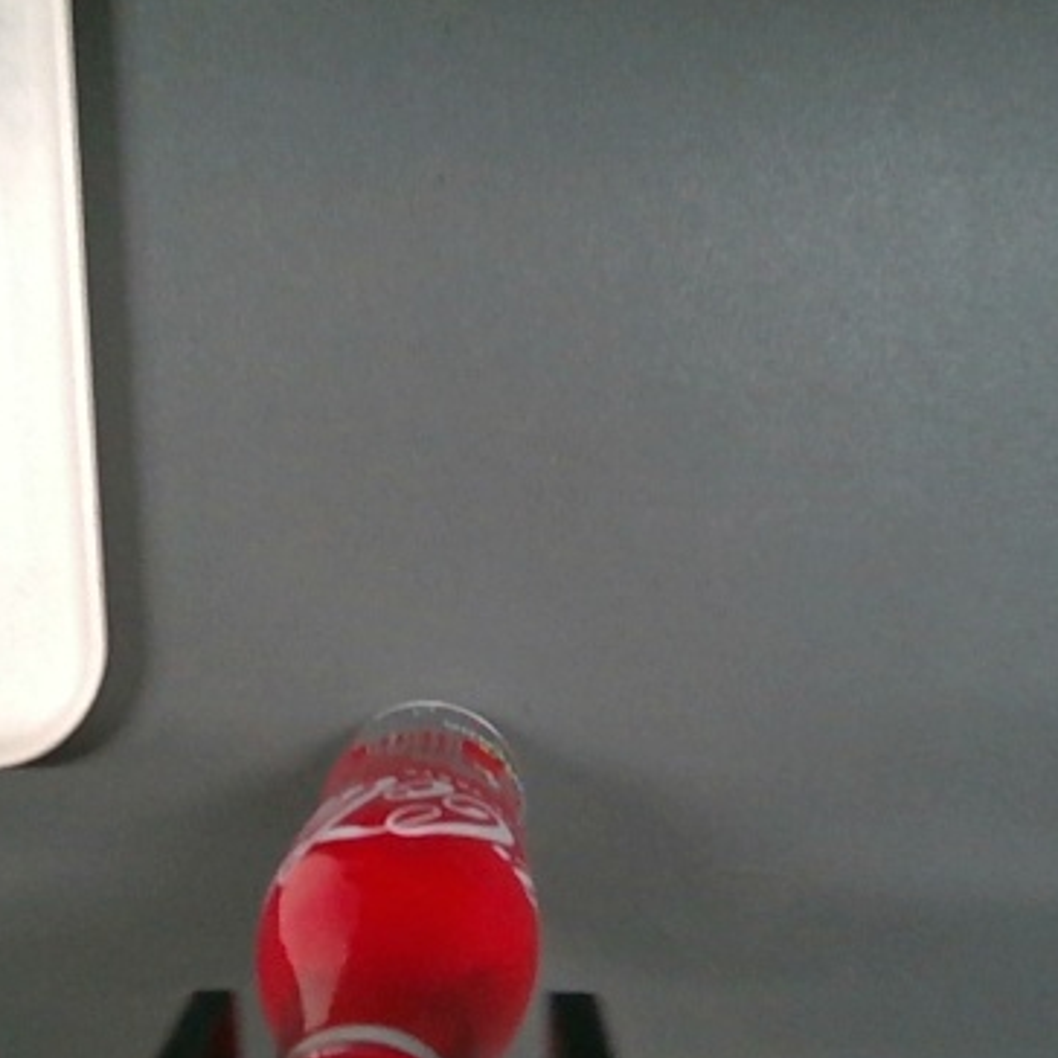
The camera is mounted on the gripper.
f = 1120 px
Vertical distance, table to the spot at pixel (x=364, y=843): 11.1cm.
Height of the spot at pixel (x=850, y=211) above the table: 0.0cm.
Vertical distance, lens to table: 29.9cm.
